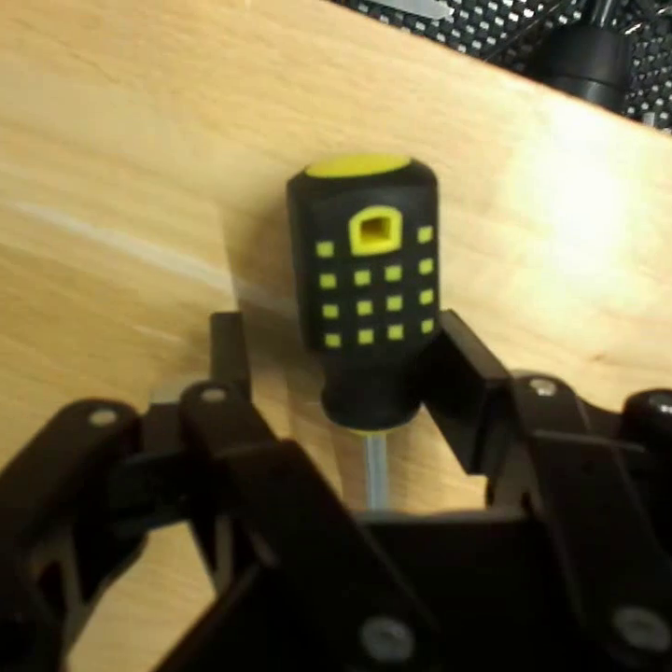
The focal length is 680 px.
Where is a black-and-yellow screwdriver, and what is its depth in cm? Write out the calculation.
Position in the image: (363, 197)
Opposite edges: (303, 337), (436, 324)
Span in the image = sqrt((436 - 303)^2 + (337 - 324)^2) = 134 px
Physical span ≈ 3.1 cm
Distance from the camera = focal length * physical span / span in the image = 680 * 3.1 / 134 = 15.7 cm
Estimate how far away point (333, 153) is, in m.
0.18
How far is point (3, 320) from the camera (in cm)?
19.4
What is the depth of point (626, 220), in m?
0.18
